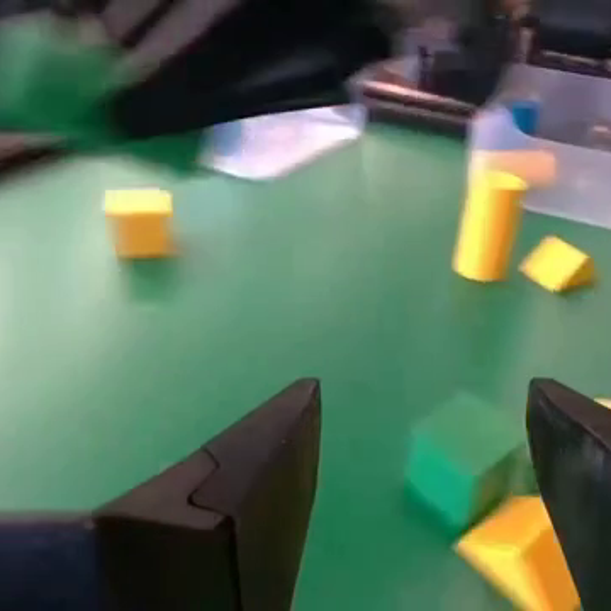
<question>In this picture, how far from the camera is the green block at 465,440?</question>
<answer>roughly 18.8 centimeters</answer>
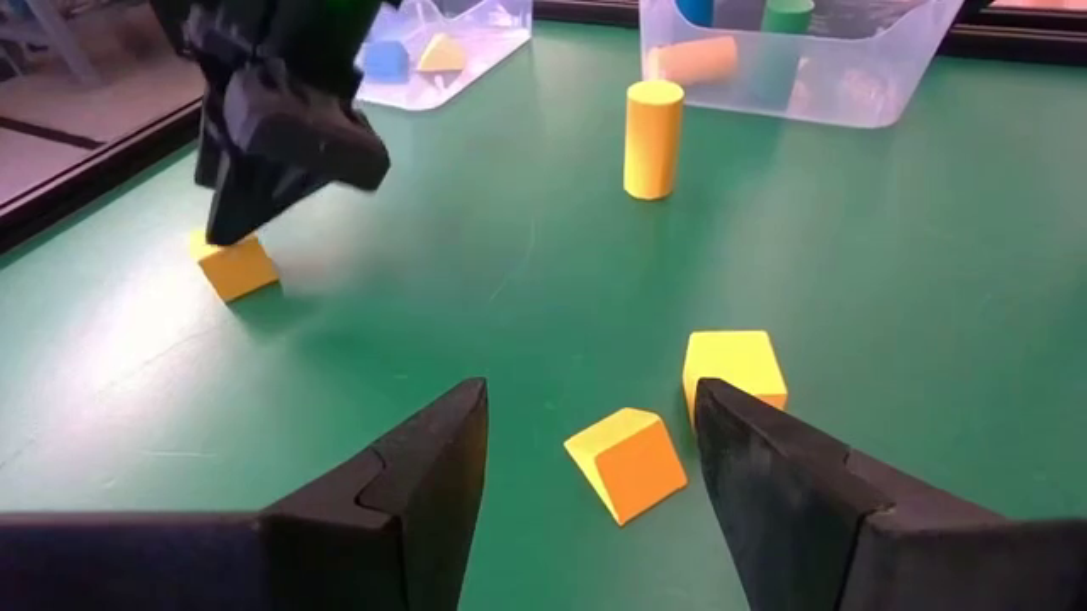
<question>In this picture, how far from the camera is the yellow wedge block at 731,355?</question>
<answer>roughly 20.4 centimeters</answer>
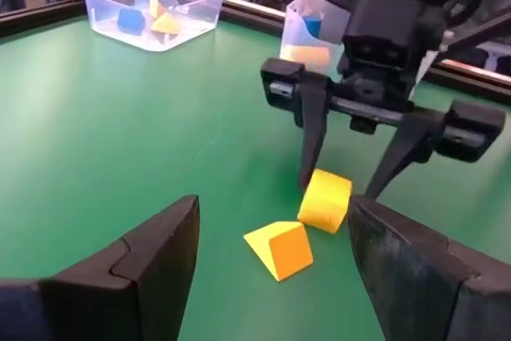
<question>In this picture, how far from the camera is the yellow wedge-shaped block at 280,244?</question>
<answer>roughly 21.6 centimeters</answer>
